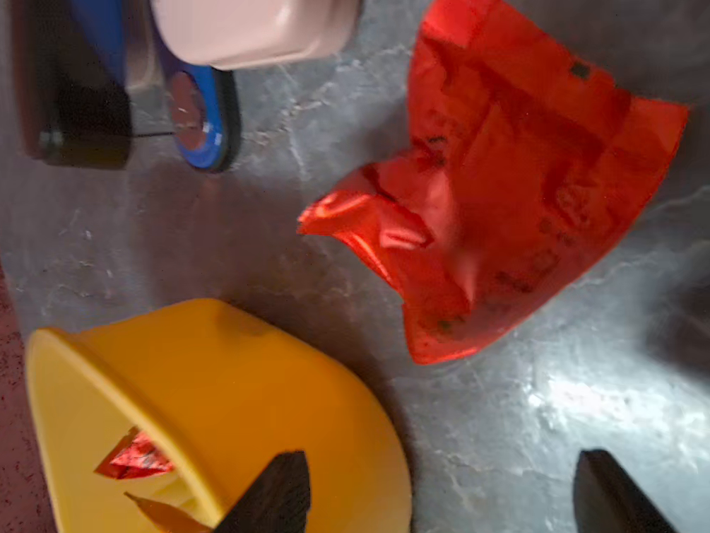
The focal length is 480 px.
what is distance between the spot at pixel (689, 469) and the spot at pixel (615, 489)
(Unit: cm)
around 4.5 centimeters
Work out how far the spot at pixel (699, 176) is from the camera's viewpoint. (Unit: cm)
around 8.6 centimeters
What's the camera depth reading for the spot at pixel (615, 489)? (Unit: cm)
around 7.8 centimeters
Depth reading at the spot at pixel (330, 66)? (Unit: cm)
around 15.1 centimeters
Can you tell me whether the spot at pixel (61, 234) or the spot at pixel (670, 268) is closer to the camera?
the spot at pixel (670, 268)
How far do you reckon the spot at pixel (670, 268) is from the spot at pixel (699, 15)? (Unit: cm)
around 4.9 centimeters
